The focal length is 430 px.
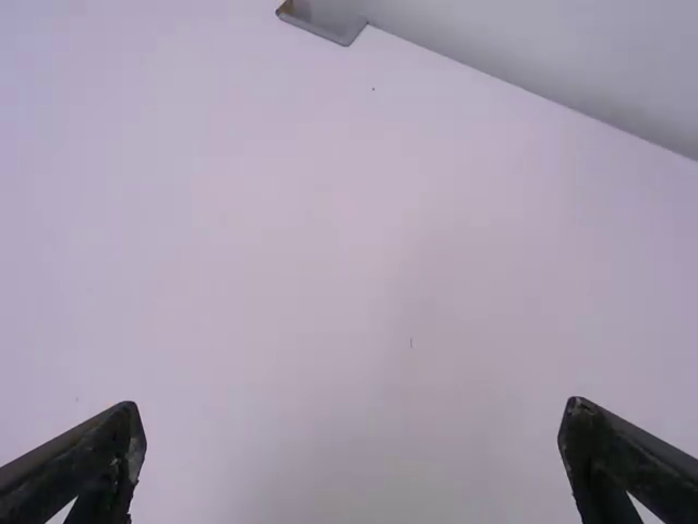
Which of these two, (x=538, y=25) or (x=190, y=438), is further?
(x=538, y=25)

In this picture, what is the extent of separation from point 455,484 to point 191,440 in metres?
0.122

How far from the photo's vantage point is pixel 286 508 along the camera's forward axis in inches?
7.26

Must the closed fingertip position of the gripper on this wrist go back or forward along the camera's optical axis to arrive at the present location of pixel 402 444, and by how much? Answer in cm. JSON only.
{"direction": "forward", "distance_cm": 10.4}

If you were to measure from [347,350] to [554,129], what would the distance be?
0.208 meters

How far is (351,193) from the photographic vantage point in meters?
0.255

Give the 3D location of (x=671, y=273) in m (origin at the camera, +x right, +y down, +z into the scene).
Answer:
(0.186, 0.004, 0.246)

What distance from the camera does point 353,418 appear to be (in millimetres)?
202

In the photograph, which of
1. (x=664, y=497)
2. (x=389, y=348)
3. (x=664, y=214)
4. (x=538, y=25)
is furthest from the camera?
(x=538, y=25)

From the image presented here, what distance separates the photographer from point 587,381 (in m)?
0.216

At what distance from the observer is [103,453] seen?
80 mm

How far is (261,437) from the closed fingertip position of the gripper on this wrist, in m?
0.118

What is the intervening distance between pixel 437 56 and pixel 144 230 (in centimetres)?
23.7

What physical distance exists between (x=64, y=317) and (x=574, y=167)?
0.309 m

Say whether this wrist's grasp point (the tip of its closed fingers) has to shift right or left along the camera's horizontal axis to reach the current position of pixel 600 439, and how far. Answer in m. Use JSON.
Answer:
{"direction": "right", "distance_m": 0.047}

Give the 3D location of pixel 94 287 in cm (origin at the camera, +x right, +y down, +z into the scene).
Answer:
(-13.3, 1.1, 22.1)

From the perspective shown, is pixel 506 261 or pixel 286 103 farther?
pixel 286 103

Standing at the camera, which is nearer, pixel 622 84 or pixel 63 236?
pixel 63 236

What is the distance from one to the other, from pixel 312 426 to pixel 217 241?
11.1cm

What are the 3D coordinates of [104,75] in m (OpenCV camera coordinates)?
(-0.164, -0.128, 0.283)

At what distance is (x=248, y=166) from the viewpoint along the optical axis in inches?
10.19

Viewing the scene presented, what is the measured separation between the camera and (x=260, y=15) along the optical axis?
31.8 centimetres

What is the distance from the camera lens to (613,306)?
0.770ft

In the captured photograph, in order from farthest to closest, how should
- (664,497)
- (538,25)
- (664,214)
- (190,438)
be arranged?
1. (538,25)
2. (664,214)
3. (190,438)
4. (664,497)

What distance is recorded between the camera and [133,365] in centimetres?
20.6

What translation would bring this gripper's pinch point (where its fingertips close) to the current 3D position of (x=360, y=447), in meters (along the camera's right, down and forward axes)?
(0.004, 0.048, 0.102)

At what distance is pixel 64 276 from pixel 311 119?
170 millimetres
